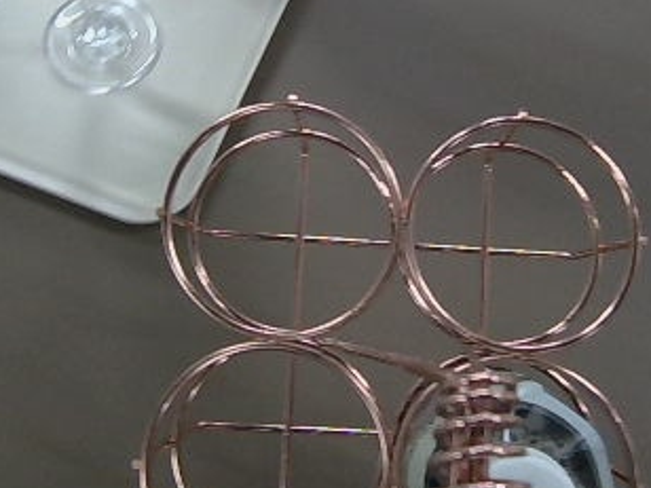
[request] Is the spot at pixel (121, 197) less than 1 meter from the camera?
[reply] yes
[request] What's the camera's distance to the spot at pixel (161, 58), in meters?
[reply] 0.609 meters
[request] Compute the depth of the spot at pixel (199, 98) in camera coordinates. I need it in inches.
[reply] 23.7 inches
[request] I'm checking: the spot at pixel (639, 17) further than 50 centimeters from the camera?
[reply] yes
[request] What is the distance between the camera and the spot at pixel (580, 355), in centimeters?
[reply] 56.5 centimeters
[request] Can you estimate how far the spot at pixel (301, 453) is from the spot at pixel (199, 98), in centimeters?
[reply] 21.8 centimeters
